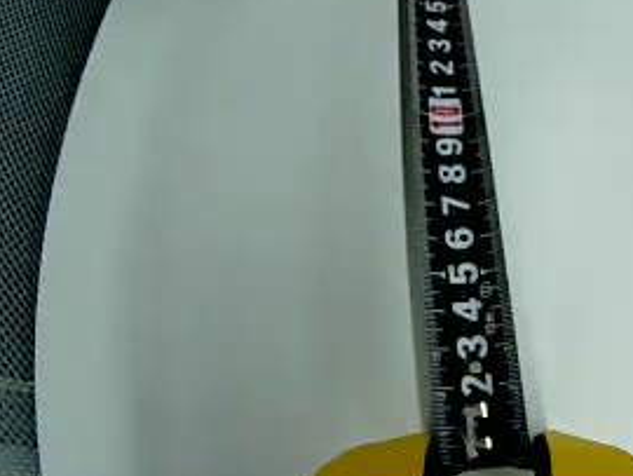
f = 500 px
nearer to lens (the spot at 261,238 / the spot at 158,111):
The spot at 261,238
the spot at 73,289 depth estimate:
0.183 m
point-to-point distance the spot at 158,111–the spot at 73,289:
0.079 m
the spot at 315,181 observed depth:
0.165 m
farther item, the spot at 256,449 vs the spot at 184,228:
The spot at 184,228
the spot at 261,238 / the spot at 528,348 distance:
0.090 m
the spot at 528,348 z-depth:
0.130 m
